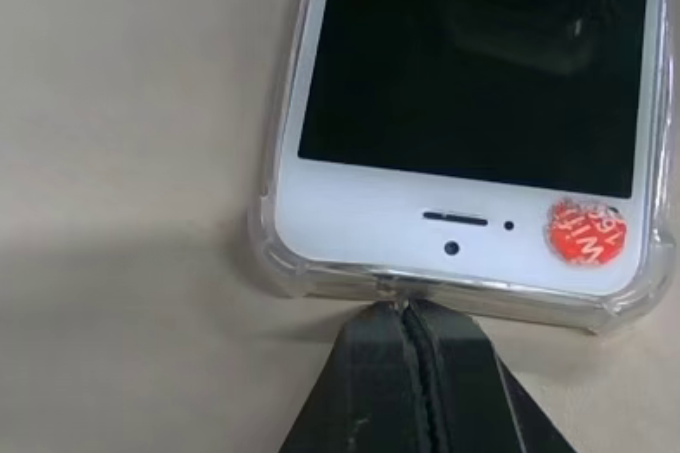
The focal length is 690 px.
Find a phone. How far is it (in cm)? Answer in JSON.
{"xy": [473, 133], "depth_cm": 10.6}
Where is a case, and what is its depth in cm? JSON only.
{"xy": [300, 277], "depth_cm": 10.2}
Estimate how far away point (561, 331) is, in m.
0.106
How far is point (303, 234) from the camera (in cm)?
10.1
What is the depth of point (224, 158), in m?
0.110
